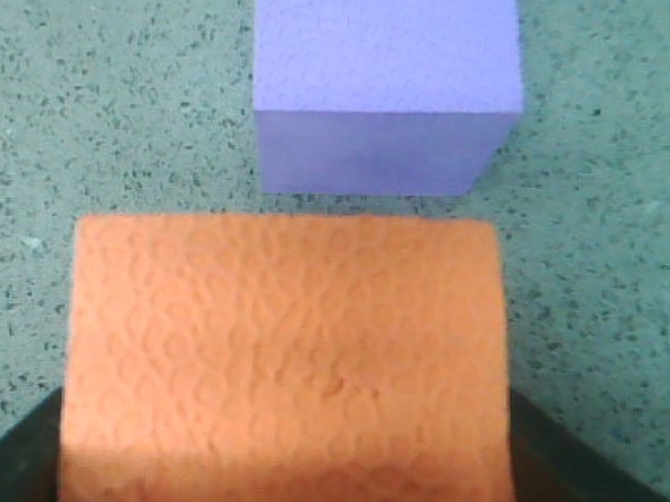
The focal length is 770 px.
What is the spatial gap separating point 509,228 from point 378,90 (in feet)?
0.250

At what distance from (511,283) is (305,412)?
0.140 metres

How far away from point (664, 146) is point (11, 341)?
0.655ft

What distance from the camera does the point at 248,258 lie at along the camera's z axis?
0.104m

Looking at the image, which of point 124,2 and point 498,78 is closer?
point 498,78

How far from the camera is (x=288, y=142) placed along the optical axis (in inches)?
7.56

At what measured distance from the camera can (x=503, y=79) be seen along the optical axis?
17.6 cm

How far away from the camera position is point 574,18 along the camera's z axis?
250 millimetres

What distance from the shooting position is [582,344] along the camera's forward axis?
0.733 feet

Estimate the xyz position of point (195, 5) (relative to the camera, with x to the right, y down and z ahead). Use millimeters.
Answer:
(-45, -78, 246)

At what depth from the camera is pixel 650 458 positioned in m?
0.216

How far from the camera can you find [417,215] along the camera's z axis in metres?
0.231

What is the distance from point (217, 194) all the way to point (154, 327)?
13.3 cm

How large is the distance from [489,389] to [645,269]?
0.145 meters

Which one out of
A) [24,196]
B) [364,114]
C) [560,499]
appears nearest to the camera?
[560,499]

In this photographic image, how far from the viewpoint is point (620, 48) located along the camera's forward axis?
0.814 ft

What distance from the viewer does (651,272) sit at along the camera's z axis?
9.05 inches

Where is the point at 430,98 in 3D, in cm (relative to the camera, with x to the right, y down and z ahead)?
(2.1, -3.4, 17.5)

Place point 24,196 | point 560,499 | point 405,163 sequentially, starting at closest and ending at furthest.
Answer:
point 560,499 → point 405,163 → point 24,196

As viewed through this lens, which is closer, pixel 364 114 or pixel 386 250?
pixel 386 250

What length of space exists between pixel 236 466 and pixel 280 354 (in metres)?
0.015

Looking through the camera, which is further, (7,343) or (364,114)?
(7,343)

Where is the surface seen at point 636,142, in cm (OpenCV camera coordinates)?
(8.9, -3.2, 24.0)
